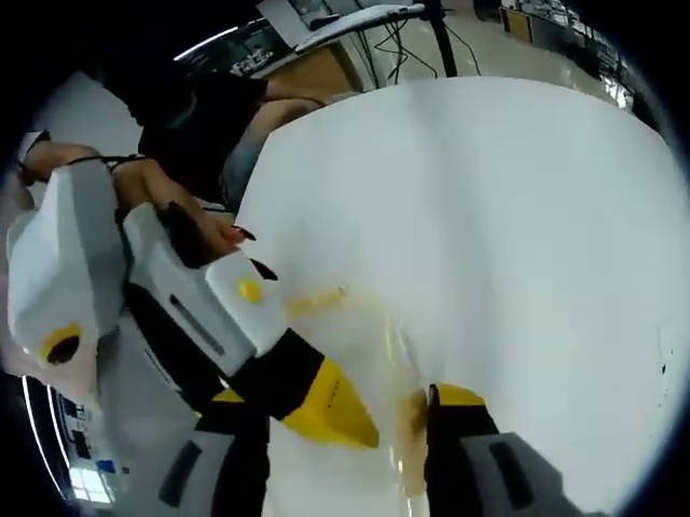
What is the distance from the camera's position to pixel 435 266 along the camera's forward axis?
0.181 m

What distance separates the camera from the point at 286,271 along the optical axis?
9.66 inches

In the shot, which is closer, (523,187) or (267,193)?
(523,187)

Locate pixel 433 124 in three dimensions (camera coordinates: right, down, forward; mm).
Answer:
(116, -199, 233)

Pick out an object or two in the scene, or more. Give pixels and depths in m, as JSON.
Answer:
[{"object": "container", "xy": [373, 334], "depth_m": 0.184}]

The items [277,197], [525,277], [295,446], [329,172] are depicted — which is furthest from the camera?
[277,197]

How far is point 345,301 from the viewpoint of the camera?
0.205 meters

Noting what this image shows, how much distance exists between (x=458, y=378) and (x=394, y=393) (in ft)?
0.172

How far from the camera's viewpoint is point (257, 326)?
6.0 centimetres

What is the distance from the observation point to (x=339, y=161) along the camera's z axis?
27.3cm

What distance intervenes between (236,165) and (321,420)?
0.772 m

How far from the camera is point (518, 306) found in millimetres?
141

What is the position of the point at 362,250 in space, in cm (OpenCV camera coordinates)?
(1.6, -2.4, 21.4)

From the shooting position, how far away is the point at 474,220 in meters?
0.178

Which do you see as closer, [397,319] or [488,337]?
[488,337]

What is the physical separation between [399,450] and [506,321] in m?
0.134

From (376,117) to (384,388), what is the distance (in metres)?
0.347

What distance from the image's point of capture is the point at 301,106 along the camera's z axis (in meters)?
0.569
